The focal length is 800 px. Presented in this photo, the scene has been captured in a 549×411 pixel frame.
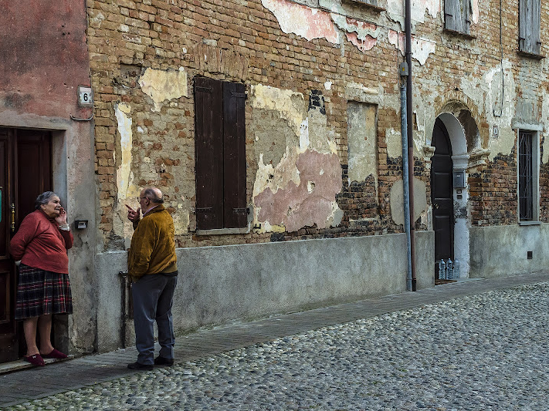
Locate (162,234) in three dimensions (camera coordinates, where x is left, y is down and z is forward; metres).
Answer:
(0.98, 0.25, 7.05)

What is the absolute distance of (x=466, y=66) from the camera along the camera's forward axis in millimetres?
14440

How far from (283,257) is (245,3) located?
325 centimetres

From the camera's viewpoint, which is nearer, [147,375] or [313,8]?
[147,375]

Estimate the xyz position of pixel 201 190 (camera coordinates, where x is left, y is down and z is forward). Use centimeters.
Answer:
(84, -17, 931)

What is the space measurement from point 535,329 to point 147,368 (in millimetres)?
4591

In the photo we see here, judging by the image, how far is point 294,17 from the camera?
10786 millimetres

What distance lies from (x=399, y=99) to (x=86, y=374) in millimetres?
7738

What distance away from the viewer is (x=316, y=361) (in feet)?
23.8

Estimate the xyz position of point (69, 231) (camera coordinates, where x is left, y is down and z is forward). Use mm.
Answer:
(1928, 246, 7517)

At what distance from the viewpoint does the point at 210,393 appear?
5.99 metres

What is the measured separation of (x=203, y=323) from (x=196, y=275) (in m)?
0.56

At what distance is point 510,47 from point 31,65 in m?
11.0

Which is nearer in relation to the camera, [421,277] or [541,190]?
[421,277]

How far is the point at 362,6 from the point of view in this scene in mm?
12012

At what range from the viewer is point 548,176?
16.9 meters

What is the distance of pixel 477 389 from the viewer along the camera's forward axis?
6.17 metres

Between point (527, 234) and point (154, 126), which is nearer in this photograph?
point (154, 126)

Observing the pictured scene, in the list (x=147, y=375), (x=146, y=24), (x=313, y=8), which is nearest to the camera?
(x=147, y=375)

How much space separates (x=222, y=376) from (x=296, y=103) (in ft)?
16.8

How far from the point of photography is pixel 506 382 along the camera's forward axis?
643cm

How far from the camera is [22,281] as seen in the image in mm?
7122

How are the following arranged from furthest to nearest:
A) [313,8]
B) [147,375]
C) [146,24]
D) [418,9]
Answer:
1. [418,9]
2. [313,8]
3. [146,24]
4. [147,375]
